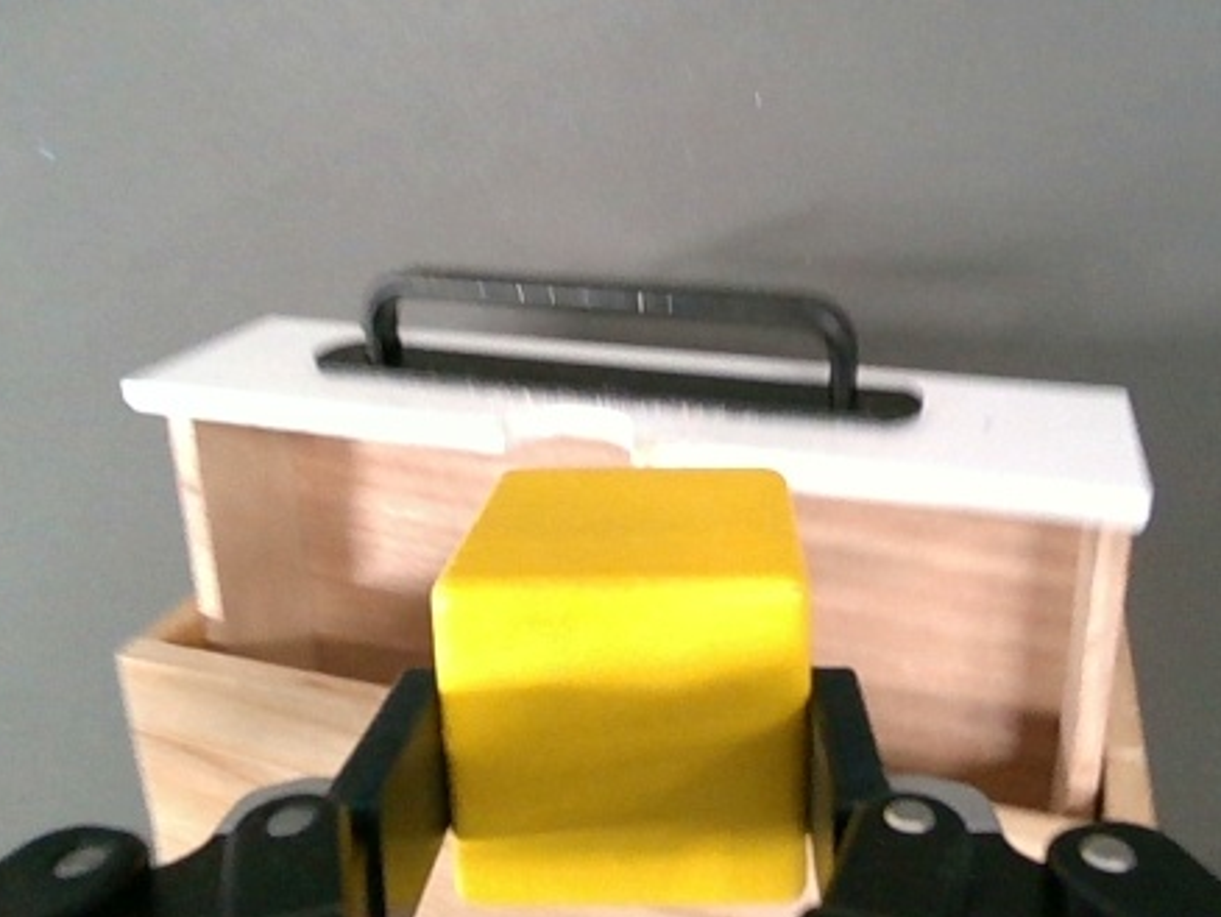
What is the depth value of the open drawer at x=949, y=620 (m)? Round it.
0.37 metres
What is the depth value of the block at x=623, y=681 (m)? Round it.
0.14 metres
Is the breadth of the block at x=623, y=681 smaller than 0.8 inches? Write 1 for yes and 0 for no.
0
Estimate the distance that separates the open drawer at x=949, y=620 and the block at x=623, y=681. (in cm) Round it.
25 centimetres
